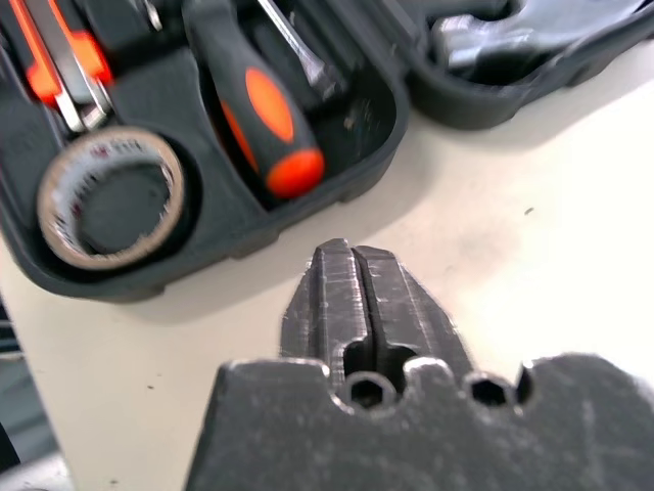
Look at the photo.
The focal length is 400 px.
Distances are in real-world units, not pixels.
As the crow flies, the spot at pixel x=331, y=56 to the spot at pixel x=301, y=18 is 2.5 centimetres.
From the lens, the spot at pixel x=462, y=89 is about 14.6 centimetres away.
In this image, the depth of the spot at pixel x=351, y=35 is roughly 15.6 centimetres.
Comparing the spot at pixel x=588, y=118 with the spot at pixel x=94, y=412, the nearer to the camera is the spot at pixel x=94, y=412.
